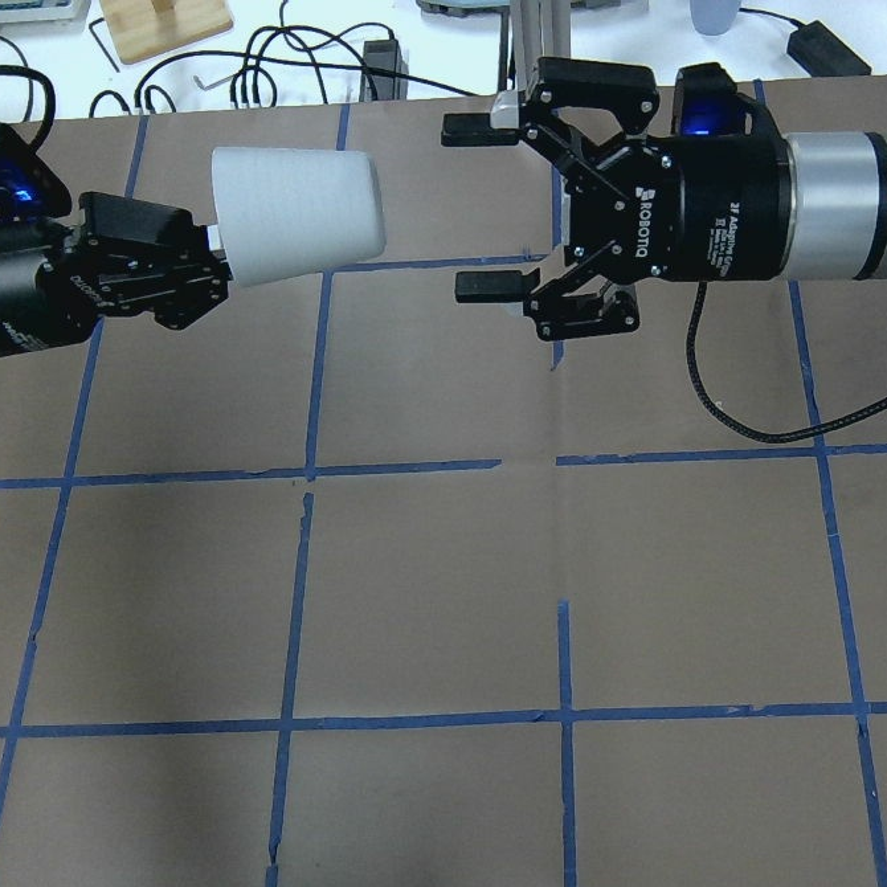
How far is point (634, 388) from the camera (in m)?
0.909
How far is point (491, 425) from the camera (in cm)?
90.7
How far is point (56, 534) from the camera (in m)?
0.879
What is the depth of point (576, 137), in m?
0.467
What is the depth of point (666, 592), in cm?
82.7
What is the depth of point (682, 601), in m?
0.824
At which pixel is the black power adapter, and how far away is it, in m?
(822, 53), 1.153 m
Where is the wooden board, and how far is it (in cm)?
(139, 29), 126.2 cm
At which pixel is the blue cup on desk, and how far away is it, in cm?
(711, 17), 118.7 cm
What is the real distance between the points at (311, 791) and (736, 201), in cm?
58.3
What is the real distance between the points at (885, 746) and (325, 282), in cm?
70.6
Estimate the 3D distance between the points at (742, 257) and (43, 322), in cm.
39.1
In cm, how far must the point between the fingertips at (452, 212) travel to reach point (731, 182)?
14.6
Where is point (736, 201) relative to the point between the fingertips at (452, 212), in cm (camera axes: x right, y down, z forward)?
14.3, 0.5, -3.7
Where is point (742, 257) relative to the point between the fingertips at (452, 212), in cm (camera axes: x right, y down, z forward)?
15.0, 2.9, -2.0
